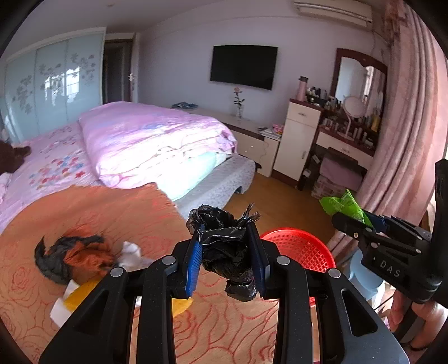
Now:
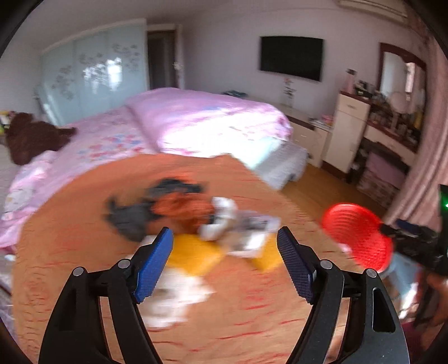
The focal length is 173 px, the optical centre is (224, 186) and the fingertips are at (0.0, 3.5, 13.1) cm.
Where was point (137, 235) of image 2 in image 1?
[62, 280]
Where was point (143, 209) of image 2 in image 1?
[59, 258]
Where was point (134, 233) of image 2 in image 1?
[58, 279]
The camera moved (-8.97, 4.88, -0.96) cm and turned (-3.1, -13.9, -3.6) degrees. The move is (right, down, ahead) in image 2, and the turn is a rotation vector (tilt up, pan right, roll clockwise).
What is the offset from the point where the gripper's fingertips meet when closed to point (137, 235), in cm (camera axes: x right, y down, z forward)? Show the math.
Match in image 1: (62, 280)
Lens distortion: too large to triangulate
Depth by eye: about 21.0 cm
Right of the camera: about -11.9 cm
Down from the camera: about 6.8 cm
Offset = (right, down, depth) - fingertips = (-11.9, 6.8, 21.0) - (0.0, 3.5, 13.1) = (-11.9, 3.3, 7.9) cm
Between the fingers? no
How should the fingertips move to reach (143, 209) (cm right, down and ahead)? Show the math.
Match in image 1: (59, 258)
Lens distortion: too large to triangulate
Depth by eye: about 21.9 cm
Right of the camera: about -11.1 cm
Down from the camera: about 3.1 cm
Offset = (right, down, depth) - fingertips = (-11.1, 3.1, 21.9) - (0.0, 3.5, 13.1) = (-11.1, -0.4, 8.8) cm
Between the fingers? no
